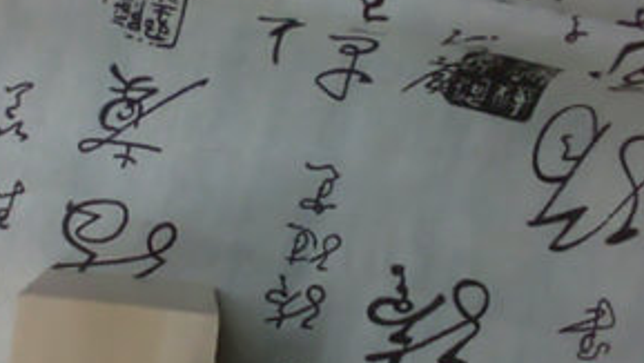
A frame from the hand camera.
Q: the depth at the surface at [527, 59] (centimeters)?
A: 32.9cm
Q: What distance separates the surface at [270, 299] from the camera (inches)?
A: 13.6in
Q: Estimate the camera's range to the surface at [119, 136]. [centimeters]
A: 33.7cm
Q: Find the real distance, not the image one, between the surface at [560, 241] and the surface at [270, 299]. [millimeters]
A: 100mm
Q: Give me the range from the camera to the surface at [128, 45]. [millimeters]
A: 337mm
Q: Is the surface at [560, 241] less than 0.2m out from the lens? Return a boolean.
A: false
